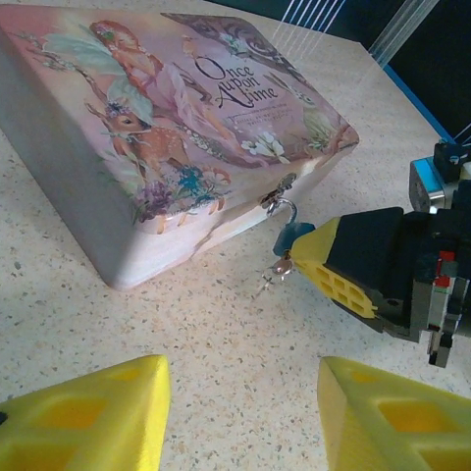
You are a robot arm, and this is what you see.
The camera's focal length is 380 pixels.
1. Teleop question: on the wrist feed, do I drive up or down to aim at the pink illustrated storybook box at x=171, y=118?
up
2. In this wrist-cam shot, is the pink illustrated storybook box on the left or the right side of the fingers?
left
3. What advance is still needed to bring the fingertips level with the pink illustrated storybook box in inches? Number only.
7.1
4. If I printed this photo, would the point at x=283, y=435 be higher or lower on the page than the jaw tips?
lower
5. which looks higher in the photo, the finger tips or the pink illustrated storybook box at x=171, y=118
the pink illustrated storybook box at x=171, y=118
